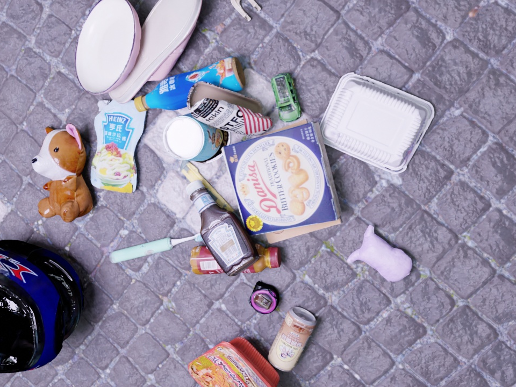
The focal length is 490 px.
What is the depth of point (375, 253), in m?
0.88
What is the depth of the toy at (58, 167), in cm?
102.6
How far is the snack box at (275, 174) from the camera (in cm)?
91.4
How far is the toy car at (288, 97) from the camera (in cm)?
90.9
